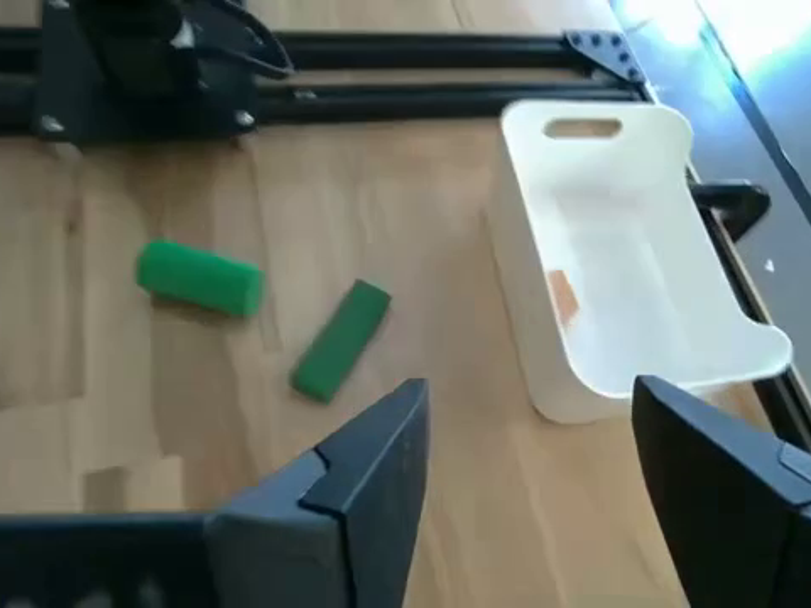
Question: Suppose a pointer is wrongly resting on the green cylinder at (201,277) instead of the green bar. To fix it, should it slide right or left in the picture?
Answer: right

Question: If the gripper were lined up over the green bar but meant to reach the green cylinder at (201,277), which way should it shift in the image, left or right?
Answer: left

